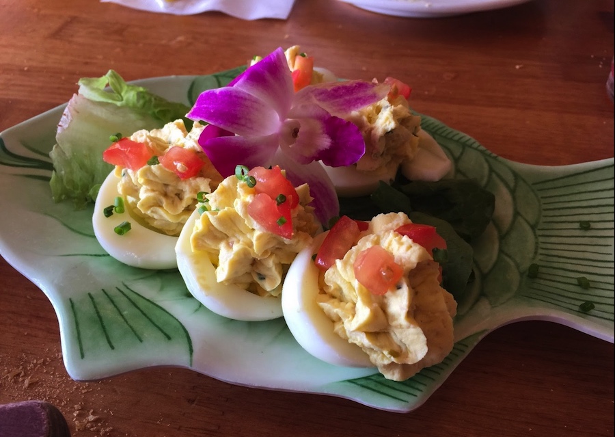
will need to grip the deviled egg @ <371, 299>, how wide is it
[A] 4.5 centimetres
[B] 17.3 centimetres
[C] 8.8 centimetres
A
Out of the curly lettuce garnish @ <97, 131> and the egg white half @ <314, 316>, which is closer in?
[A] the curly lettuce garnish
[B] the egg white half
B
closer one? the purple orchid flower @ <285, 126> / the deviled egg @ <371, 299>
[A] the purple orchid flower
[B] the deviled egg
B
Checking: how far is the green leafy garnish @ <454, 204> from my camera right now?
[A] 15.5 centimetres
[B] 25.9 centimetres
B
